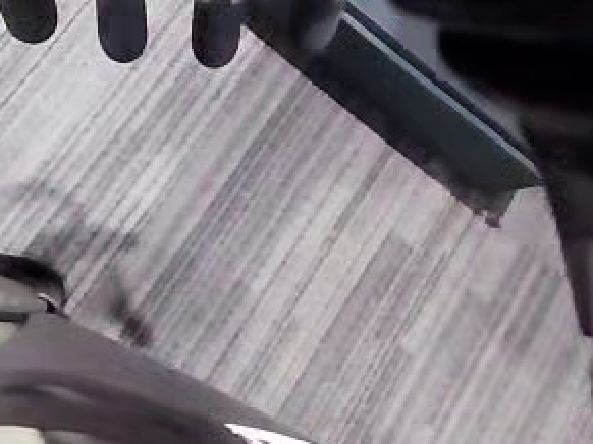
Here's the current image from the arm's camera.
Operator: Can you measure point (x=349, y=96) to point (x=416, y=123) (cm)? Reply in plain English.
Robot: As the crow flies, point (x=349, y=96) to point (x=416, y=123) is 7.4 centimetres.
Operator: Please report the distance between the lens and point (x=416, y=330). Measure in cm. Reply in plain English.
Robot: Point (x=416, y=330) lies at roughly 66.3 centimetres from the camera.
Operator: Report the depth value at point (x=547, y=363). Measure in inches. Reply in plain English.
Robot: Along the camera's viewing axis, point (x=547, y=363) is 28.0 inches out.
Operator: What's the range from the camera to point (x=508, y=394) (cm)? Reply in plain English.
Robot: The depth of point (x=508, y=394) is 69.2 centimetres.
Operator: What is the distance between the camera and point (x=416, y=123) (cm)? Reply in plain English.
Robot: In this image, the depth of point (x=416, y=123) is roughly 63.7 centimetres.
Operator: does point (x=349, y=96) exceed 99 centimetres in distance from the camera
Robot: no
